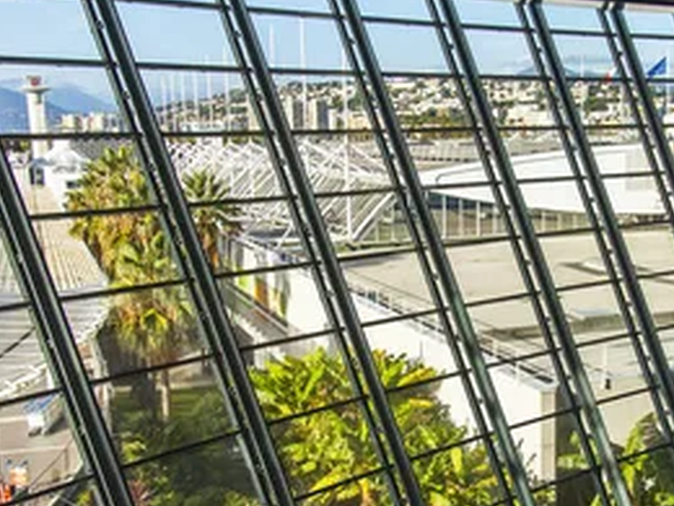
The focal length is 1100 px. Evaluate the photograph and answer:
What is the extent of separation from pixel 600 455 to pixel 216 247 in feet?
32.4

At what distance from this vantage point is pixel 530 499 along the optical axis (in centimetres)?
1190

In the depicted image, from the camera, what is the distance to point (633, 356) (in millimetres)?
15001

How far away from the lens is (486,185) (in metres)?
13.8

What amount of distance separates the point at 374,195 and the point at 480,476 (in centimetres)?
556

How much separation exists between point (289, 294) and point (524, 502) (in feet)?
16.2

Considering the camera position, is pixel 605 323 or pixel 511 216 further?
pixel 605 323

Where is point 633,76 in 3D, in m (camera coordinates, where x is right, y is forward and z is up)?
(4.28, 15.64, 2.54)

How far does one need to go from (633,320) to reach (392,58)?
4598mm

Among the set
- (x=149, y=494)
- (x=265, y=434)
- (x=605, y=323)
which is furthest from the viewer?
(x=605, y=323)

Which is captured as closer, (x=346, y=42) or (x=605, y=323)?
(x=346, y=42)

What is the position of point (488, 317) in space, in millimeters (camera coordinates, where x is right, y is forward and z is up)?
(3181, 22730, -1356)

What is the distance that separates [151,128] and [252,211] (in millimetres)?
4546

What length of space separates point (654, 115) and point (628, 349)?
3396 mm

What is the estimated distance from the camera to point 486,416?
40.1 ft

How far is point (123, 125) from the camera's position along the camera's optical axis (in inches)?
422

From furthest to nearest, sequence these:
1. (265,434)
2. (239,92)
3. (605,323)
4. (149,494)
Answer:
(605,323), (149,494), (239,92), (265,434)

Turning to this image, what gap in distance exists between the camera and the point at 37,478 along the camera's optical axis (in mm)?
12818

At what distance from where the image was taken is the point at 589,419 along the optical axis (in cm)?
1308

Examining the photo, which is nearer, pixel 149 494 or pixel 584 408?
pixel 584 408

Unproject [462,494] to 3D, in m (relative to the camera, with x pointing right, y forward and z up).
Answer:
(1.91, 16.41, -3.67)

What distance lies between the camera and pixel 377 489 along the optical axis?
1647 centimetres

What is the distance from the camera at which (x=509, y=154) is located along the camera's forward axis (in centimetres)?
1415
